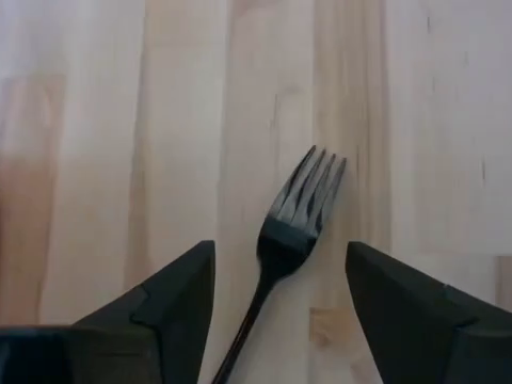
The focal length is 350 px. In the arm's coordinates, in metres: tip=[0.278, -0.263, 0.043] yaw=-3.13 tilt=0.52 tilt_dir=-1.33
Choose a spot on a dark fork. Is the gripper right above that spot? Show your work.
Dark fork: pixel (298, 213)
Where the gripper would land: (286, 253)
Gap right in the picture ≈ 0.005 m
Gap up in the picture ≈ 0.018 m
Picture right, in the arm's axes = (cos(yaw), sin(yaw)) = (cos(-3.13), sin(-3.13)) = (-1.000, -0.012)
Picture up, in the arm's axes = (-sin(yaw), cos(yaw)) = (0.012, -1.000)
Move = gap right × picture right + gap up × picture up = 0.005 × (-1.000, -0.012) + 0.018 × (0.012, -1.000) = (-0.005, -0.018) m
New position = tip + move = (0.278, -0.263) + (-0.005, -0.018) = (0.273, -0.281) m
Length of the move = √((-0.005)² + (-0.018)²) = 0.019 m
Lined up (within 0.02 m)? 0.019 < 0.02, so yes
